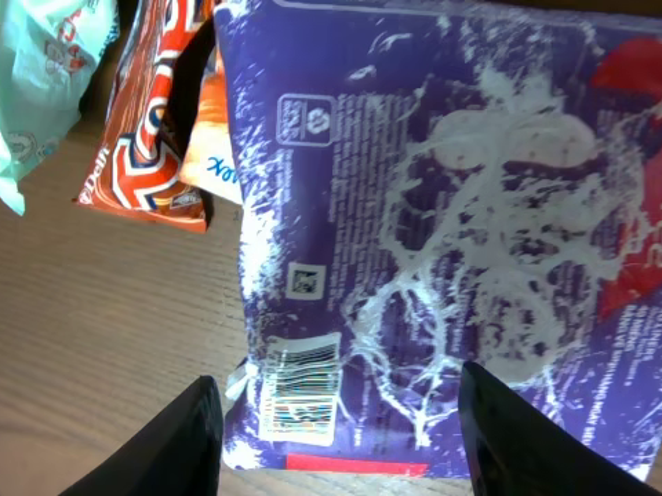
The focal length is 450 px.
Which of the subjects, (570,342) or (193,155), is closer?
(570,342)

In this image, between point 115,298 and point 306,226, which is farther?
point 115,298

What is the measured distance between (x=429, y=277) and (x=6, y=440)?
11.40 inches

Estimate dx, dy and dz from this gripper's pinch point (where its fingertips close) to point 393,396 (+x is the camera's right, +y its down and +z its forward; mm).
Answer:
(16, 2, 16)

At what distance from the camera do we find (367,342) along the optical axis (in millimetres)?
106

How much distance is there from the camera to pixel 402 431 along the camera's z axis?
11.4 cm

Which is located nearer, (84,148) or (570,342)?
(570,342)

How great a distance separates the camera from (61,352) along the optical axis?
23.5 cm

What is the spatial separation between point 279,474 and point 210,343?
0.072 m

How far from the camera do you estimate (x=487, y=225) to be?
0.096m

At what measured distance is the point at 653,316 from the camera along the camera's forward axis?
10.6 centimetres

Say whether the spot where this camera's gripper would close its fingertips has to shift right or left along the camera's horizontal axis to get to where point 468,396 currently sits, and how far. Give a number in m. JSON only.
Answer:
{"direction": "right", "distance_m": 0.028}

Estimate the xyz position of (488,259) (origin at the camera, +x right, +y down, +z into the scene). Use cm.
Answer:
(3.5, 0.3, 10.0)

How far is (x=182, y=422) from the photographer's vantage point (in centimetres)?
7.3

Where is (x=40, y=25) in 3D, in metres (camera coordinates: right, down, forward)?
(-0.099, -0.076, 0.151)

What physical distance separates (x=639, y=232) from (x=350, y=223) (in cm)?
6.4

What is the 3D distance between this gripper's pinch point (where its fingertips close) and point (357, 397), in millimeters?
18

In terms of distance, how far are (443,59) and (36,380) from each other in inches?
10.49

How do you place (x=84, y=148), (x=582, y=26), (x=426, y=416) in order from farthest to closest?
(x=84, y=148)
(x=426, y=416)
(x=582, y=26)

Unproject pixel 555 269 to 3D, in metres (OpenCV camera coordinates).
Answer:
(0.050, 0.005, 0.101)

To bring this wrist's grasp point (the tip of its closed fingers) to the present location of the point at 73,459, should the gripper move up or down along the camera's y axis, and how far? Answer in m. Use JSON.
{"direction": "down", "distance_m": 0.086}

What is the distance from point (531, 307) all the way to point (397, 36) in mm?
67

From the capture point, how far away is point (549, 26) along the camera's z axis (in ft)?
0.286

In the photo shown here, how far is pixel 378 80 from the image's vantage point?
0.290ft

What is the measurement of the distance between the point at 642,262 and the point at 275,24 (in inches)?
3.74

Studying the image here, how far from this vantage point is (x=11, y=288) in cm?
23.3

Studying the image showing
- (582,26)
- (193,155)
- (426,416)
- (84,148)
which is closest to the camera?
(582,26)
